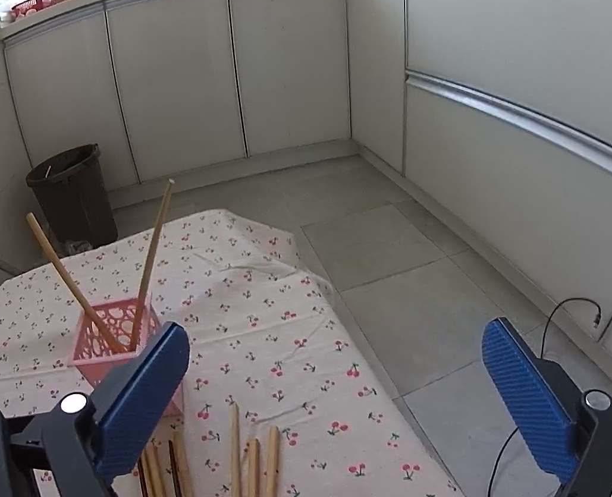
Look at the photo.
> Tell me the distance from the camera to the spot at (326, 38).
A) 36.4 cm
B) 111.3 cm
C) 63.7 cm
D) 20.9 cm
B)
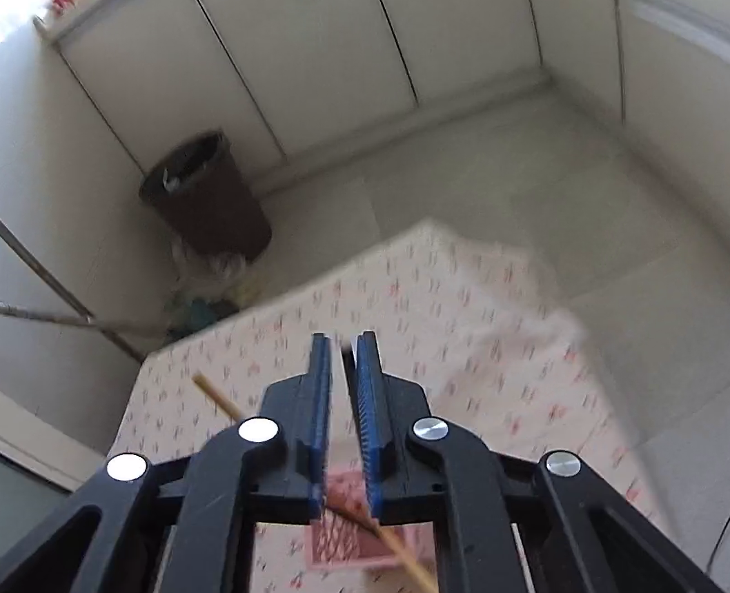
> Tell me the distance from the camera to the spot at (606, 227).
A) 245.7 cm
B) 75.4 cm
C) 136.1 cm
B)
